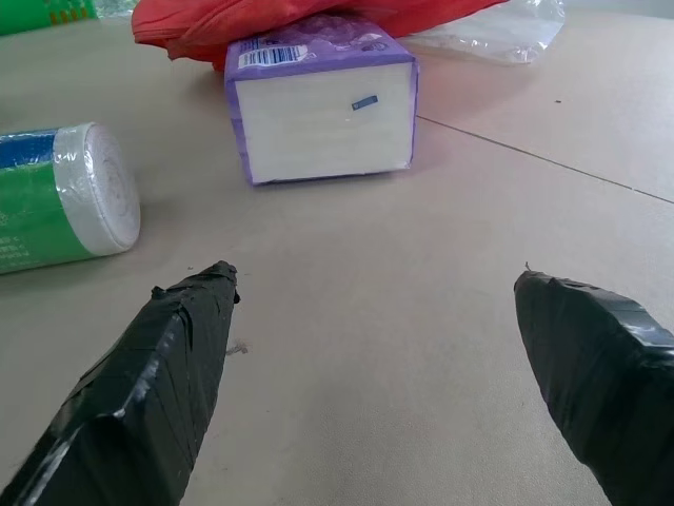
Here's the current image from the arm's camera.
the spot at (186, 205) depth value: 8.5 inches
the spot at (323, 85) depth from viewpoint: 8.2 inches
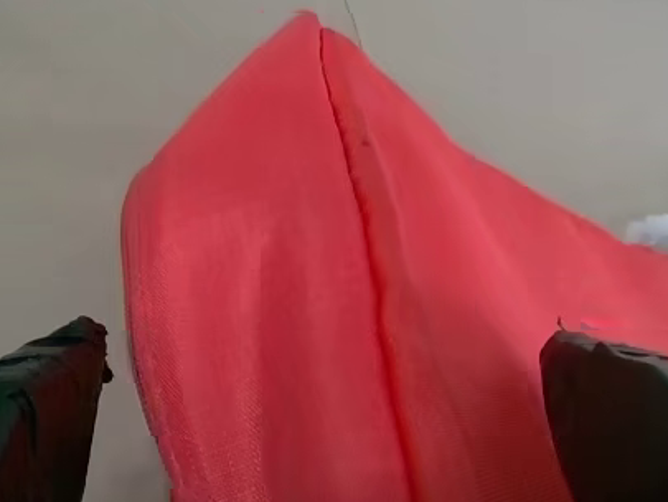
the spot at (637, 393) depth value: 3.2 inches
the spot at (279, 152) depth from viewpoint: 4.6 inches
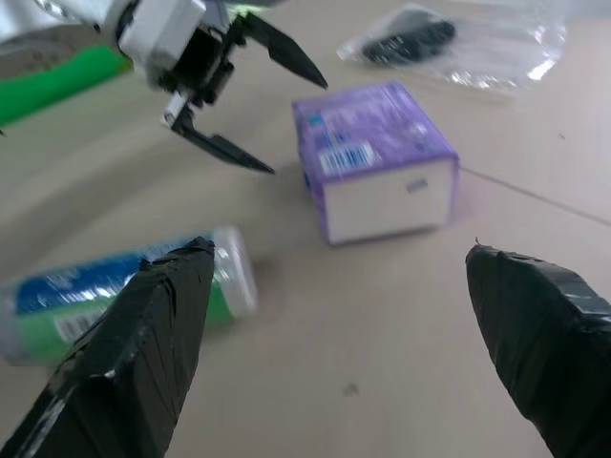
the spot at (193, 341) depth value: 3.3 inches
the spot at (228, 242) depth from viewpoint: 8.9 inches
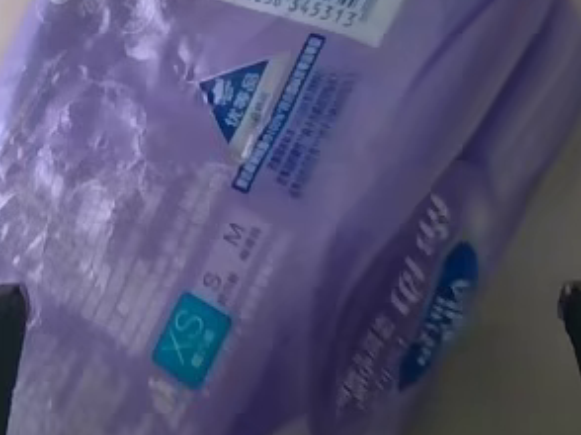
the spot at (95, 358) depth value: 4.5 inches
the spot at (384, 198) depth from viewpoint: 4.2 inches
